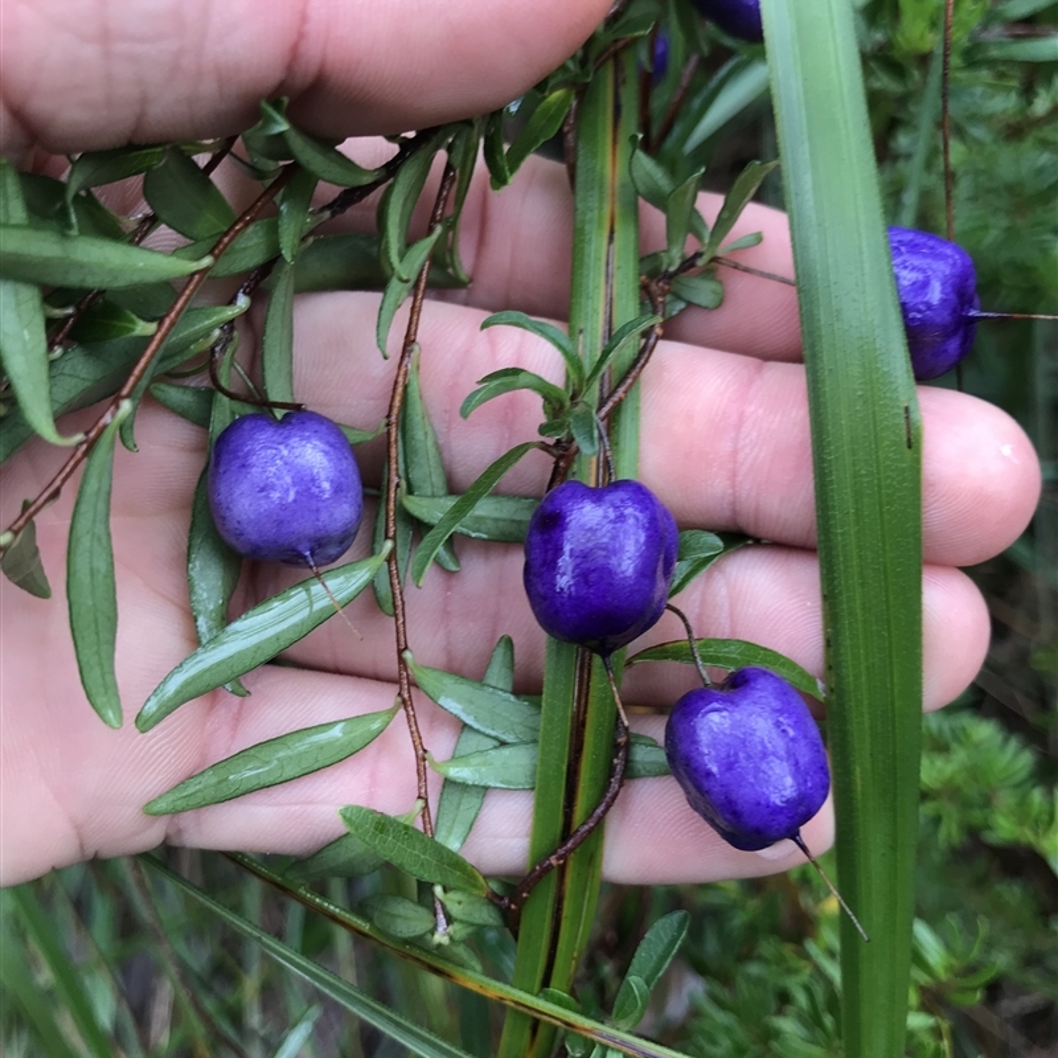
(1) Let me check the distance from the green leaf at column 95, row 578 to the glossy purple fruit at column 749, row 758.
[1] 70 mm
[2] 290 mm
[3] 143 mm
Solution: 1
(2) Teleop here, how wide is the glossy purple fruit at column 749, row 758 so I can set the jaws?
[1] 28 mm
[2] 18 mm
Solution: 2
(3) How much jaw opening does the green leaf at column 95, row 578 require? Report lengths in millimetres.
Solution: 5 mm.
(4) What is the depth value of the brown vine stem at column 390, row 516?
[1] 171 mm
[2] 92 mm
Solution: 1
